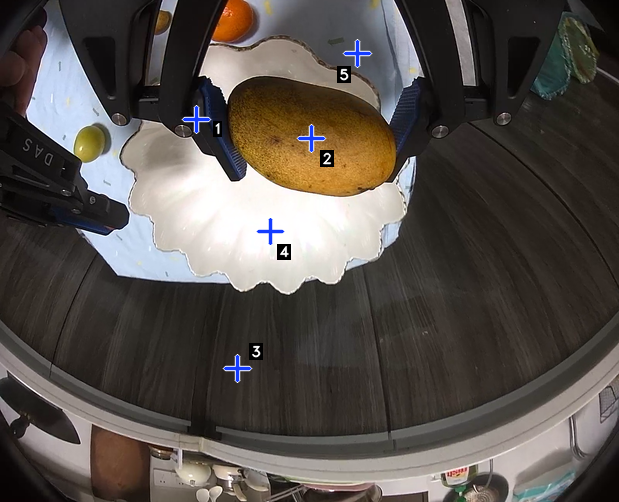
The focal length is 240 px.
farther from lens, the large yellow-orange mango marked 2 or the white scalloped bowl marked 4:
white scalloped bowl
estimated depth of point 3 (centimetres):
46
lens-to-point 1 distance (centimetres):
7
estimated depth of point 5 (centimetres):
17
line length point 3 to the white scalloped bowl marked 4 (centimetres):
36
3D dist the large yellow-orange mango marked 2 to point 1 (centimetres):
4
